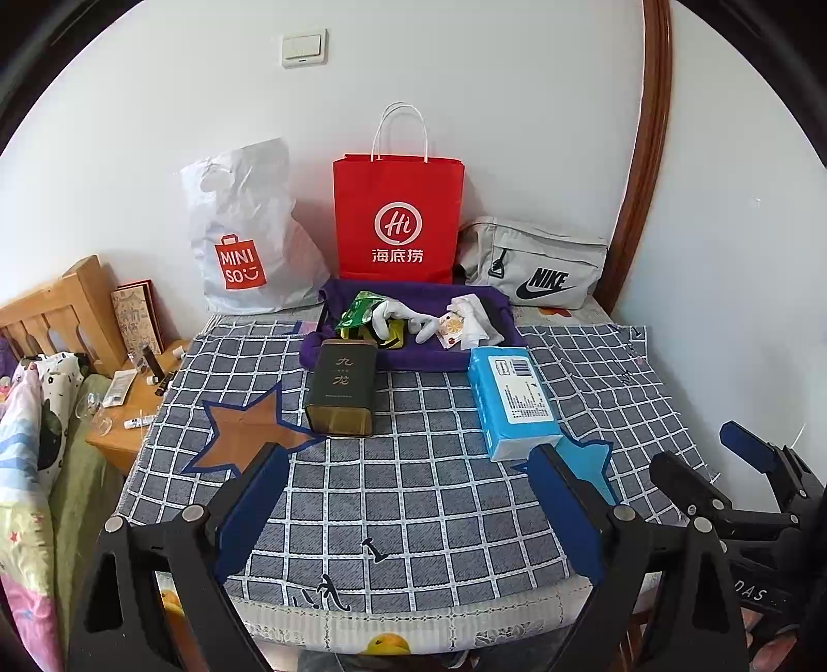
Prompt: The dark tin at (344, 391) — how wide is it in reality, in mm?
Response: 85mm

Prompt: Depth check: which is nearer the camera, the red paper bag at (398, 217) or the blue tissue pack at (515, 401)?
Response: The blue tissue pack

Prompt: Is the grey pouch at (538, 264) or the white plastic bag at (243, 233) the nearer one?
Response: The white plastic bag

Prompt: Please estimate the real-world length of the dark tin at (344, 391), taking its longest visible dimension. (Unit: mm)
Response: 132mm

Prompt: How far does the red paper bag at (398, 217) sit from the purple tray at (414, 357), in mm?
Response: 259mm

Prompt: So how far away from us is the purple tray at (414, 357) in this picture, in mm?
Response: 468mm

